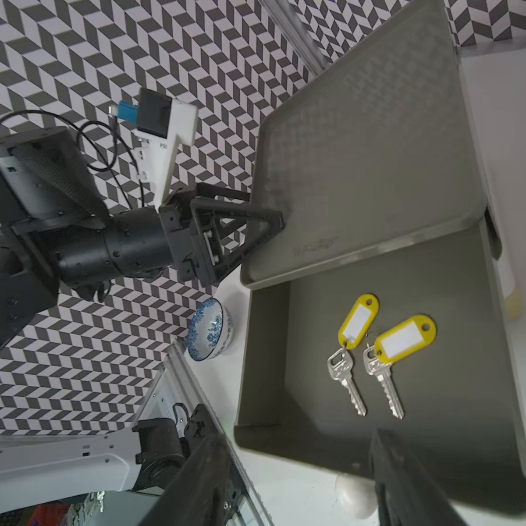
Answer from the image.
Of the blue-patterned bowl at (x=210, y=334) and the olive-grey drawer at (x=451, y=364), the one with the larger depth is the blue-patterned bowl.
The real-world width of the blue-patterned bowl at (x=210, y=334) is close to 12.5 centimetres.
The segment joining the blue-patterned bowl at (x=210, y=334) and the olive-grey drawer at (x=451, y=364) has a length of 47.7 centimetres.
